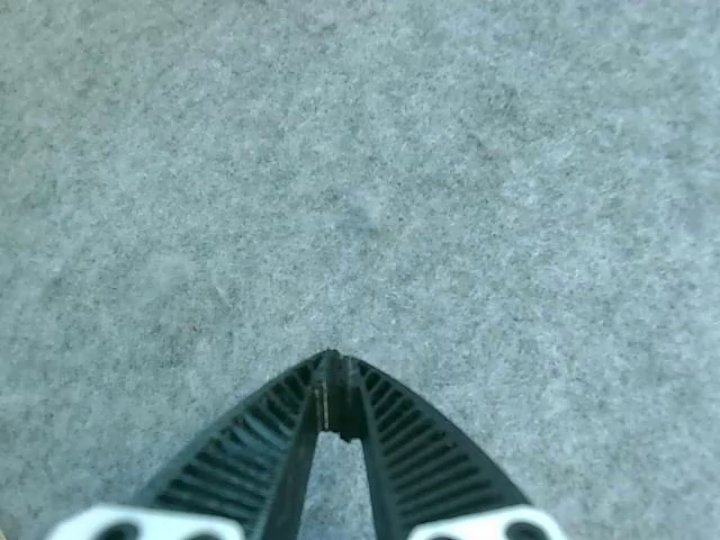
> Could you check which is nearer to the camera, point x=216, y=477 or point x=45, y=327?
point x=216, y=477
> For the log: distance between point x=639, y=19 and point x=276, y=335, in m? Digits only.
0.182
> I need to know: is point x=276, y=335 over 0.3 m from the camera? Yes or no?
no
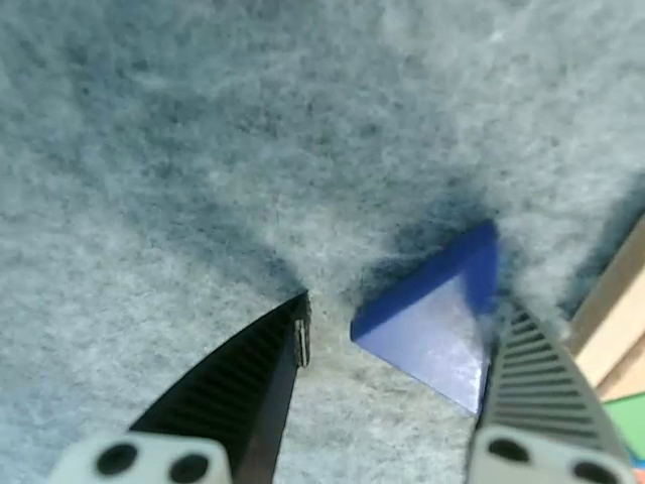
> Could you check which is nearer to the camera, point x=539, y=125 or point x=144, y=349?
point x=539, y=125
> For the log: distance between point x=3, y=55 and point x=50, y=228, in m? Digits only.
0.043
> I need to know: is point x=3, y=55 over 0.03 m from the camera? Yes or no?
yes
